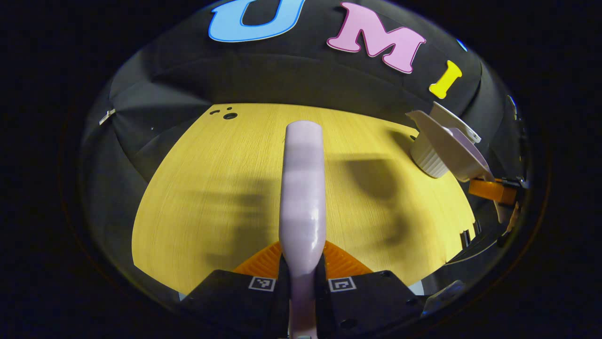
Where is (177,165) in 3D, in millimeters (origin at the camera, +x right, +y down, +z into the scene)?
(-361, -24, 334)

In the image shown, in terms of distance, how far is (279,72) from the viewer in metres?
0.485

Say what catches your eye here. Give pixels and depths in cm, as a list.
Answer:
- broom (303, 188): 11.3 cm

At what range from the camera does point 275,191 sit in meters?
0.322

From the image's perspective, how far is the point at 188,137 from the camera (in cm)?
42.5

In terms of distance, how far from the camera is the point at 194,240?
8.44 inches

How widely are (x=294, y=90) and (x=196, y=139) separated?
0.459 meters

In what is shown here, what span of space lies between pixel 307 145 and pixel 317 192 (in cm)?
4.7

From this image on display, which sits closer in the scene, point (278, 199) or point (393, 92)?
point (278, 199)

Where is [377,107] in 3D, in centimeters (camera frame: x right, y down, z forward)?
(38.5, -37.2, 61.5)

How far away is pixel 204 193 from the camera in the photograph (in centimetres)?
29.2

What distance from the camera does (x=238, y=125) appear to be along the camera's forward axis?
0.490 m

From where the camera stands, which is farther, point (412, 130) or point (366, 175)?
point (412, 130)

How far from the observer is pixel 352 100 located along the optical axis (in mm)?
605

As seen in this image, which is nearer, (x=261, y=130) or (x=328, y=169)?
(x=328, y=169)

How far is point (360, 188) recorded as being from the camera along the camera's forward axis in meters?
0.358

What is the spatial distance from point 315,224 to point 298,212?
0.016 m

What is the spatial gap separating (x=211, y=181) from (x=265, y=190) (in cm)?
13.9
